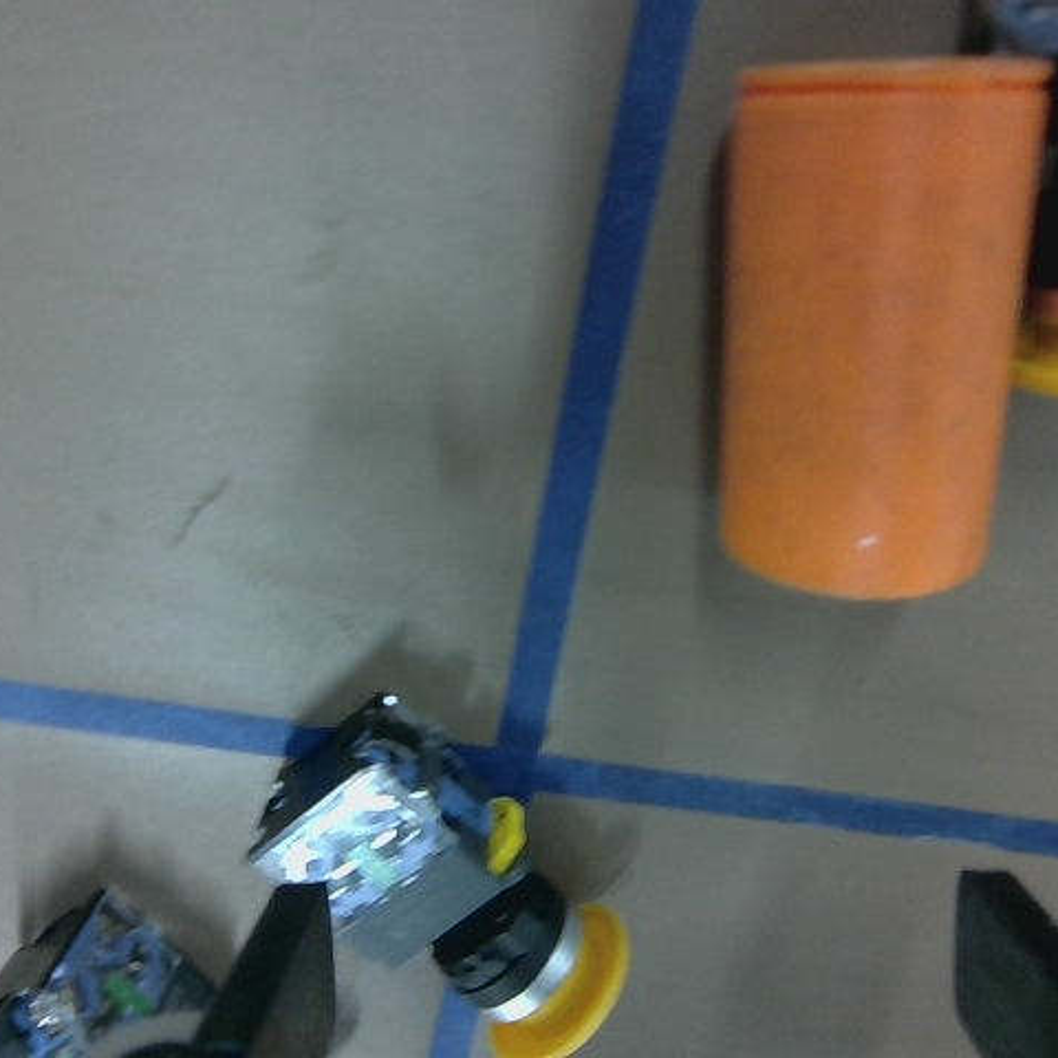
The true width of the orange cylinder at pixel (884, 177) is 4.6 centimetres.
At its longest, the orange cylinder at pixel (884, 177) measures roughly 8.2 centimetres.
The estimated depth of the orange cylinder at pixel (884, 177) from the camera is 14.6 centimetres.
